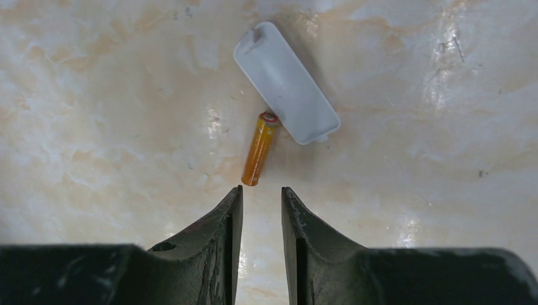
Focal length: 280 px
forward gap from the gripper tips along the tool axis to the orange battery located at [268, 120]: 24 millimetres
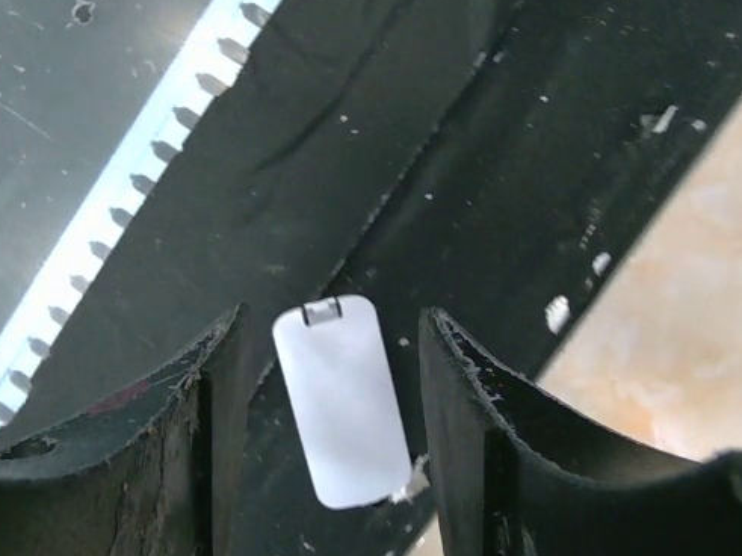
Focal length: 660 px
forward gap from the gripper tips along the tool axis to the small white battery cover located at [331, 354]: 7 millimetres
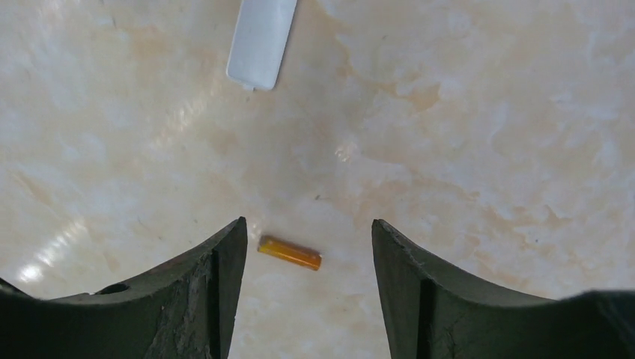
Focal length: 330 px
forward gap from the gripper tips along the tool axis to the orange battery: 24 millimetres
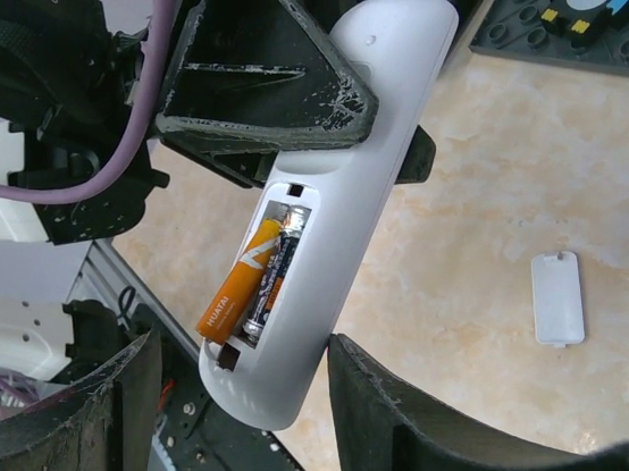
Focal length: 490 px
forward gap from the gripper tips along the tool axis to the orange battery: 10 millimetres
